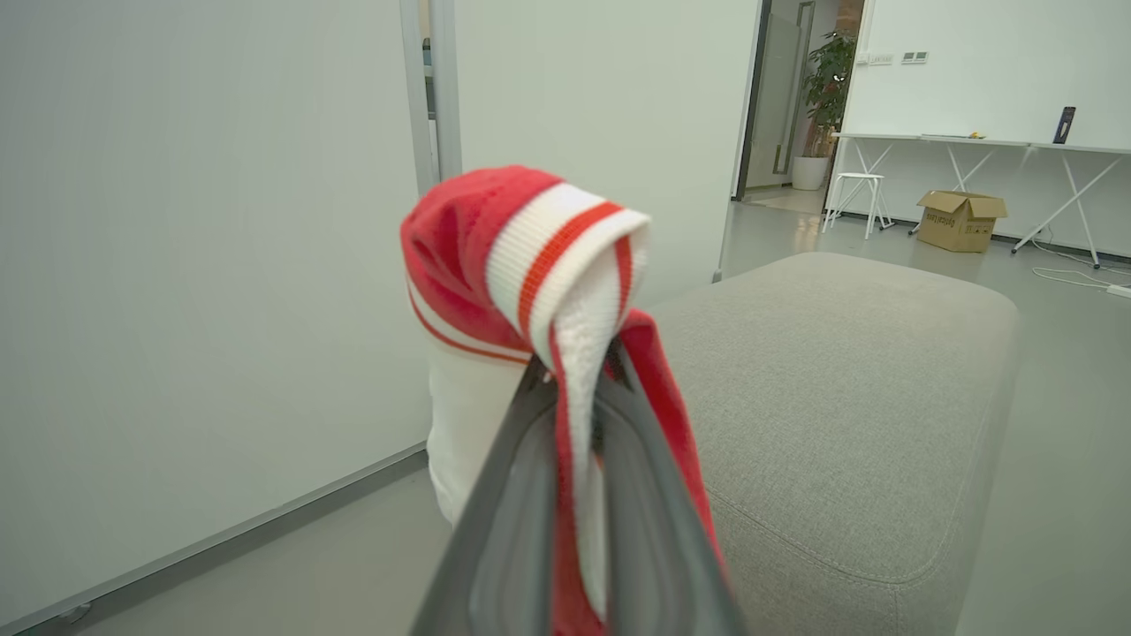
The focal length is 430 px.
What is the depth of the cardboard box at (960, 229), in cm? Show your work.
True size ≈ 35.5 cm
Edge pixels: (959, 251), (963, 192)
Apparent size = sqrt((963 - 959)^2 + (251 - 192)^2) = 59 px
Distance from the camera = focal length * true size / apparent size = 430 * 35.5 / 59 = 258.7 cm
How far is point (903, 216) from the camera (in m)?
3.189
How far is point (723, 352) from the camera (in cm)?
62.8
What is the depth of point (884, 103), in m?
3.065
